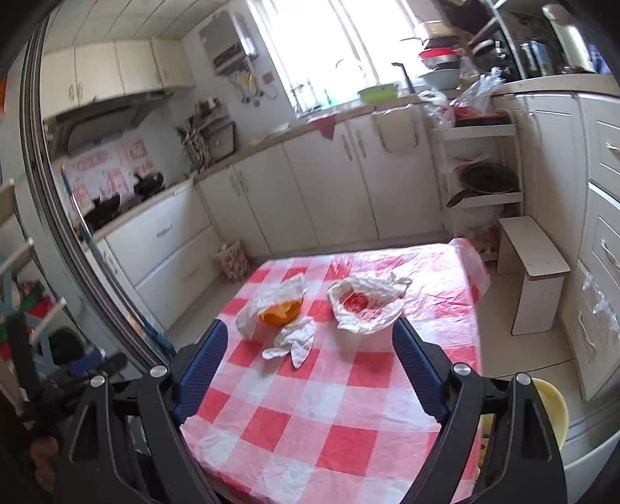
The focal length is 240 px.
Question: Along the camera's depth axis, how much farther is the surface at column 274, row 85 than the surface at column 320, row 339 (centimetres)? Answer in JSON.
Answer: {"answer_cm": 108.3}

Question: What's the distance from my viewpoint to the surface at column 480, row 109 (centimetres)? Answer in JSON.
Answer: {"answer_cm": 59.7}

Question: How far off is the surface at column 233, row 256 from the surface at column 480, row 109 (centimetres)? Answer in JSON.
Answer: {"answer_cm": 160.2}

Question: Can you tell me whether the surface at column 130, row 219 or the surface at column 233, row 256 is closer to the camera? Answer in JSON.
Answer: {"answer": "surface at column 130, row 219"}

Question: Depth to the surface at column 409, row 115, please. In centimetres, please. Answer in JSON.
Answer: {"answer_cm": 77.6}

